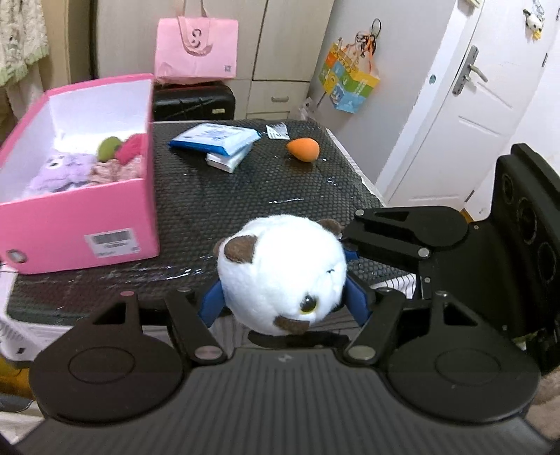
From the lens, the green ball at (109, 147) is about 31 cm away.
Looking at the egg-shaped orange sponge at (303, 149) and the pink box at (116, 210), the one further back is the egg-shaped orange sponge.
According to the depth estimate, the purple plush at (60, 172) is 25 cm from the camera.
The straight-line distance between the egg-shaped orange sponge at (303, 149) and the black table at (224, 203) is 16 cm.
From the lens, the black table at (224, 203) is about 34 cm away.
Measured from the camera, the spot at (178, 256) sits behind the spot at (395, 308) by 18 cm.
